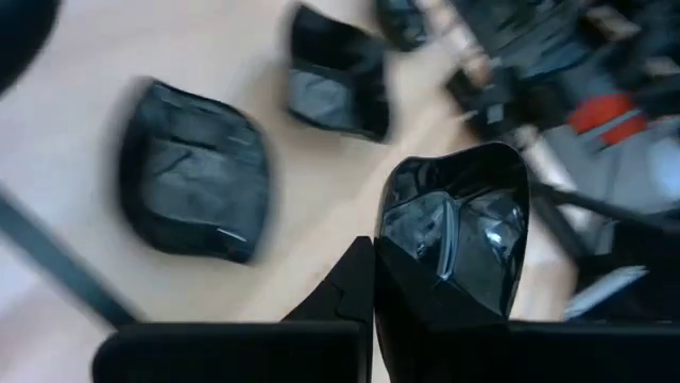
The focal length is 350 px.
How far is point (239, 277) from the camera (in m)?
0.201
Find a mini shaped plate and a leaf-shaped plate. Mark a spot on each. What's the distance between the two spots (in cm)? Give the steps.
Mini shaped plate: pixel (456, 244), depth ≈ 12.2 cm
Leaf-shaped plate: pixel (192, 199), depth ≈ 17.9 cm
Difference across the image ≈ 11.9 cm
Depth difference = 17.9 − 12.2 = 5.7 cm
Straight-line distance = √(difference across the image² + depth difference²) = √(11.9² + 5.7²) = 13.2 cm
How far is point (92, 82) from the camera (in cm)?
18.4
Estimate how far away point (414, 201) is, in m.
0.121
